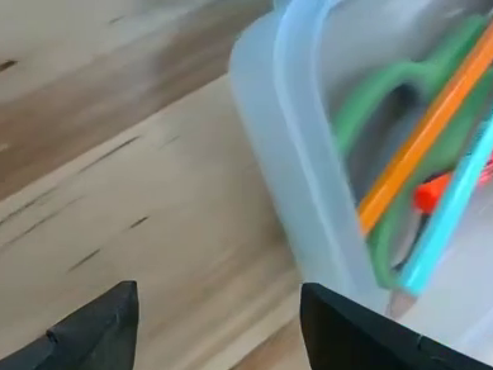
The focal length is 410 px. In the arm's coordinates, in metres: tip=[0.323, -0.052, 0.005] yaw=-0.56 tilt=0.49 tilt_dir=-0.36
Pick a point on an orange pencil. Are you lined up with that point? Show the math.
Orange pencil: at (448, 108)
Going straight down, the gripper lands at: (191, 278)
Error right in the image ≈ 0.089 m
Error up in the image ≈ 0.051 m
Image right, in the arm's axes = (cos(yaw), sin(yaw)) = (cos(-0.56), sin(-0.56)) = (0.847, -0.531)
Image up, in the arm's axes = (-sin(yaw), cos(yaw)) = (0.531, 0.847)
Move = error right * image right + error up * image up = 0.089 * (0.847, -0.531) + 0.051 * (0.531, 0.847) = (0.102, -0.004) m
Target = tip + move = (0.323, -0.052) + (0.102, -0.004) = (0.425, -0.056) m
Distance to move = sqrt(0.102^2 + (-0.004)^2) = 0.102 m
Lined up (within 0.02 m)? 0.102 >= 0.02, so no
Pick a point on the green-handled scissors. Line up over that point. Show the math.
Green-handled scissors: at (378, 121)
Going straight down, the gripper lands at: (191, 278)
Error right in the image ≈ 0.070 m
Error up in the image ≈ 0.047 m
Image right, in the arm's axes = (cos(yaw), sin(yaw)) = (cos(-0.56), sin(-0.56)) = (0.847, -0.531)
Image up, in the arm's axes = (-sin(yaw), cos(yaw)) = (0.531, 0.847)
Move = error right * image right + error up * image up = 0.070 * (0.847, -0.531) + 0.047 * (0.531, 0.847) = (0.084, 0.003) m
Target = tip + move = (0.323, -0.052) + (0.084, 0.003) = (0.407, -0.049) m
Distance to move = sqrt(0.084^2 + 0.003^2) = 0.084 m
Lined up to begin with (within 0.02 m)? 0.084 >= 0.02, so no
